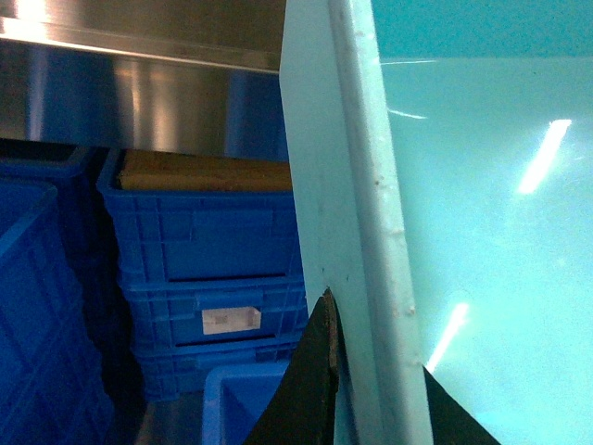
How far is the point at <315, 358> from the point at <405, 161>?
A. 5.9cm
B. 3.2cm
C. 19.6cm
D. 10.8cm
D
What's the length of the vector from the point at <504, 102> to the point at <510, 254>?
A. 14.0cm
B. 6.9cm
B
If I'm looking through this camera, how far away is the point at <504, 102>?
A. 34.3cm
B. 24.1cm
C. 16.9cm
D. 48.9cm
C
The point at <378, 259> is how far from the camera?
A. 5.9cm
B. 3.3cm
A
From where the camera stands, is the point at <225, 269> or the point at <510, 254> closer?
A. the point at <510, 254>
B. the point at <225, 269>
A
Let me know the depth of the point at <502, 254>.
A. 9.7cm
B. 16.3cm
B
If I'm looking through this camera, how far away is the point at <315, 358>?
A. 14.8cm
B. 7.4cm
B
